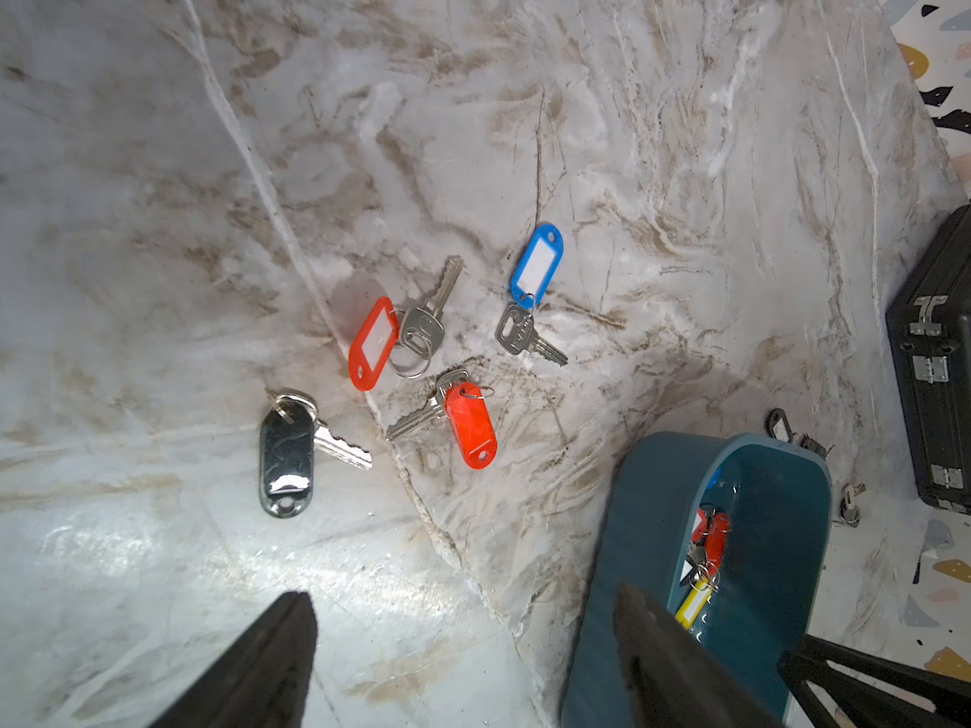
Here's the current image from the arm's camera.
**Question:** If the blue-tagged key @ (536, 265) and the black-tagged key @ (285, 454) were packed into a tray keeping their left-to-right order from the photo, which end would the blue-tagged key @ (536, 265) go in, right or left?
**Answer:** right

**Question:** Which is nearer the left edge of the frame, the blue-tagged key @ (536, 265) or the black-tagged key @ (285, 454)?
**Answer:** the black-tagged key

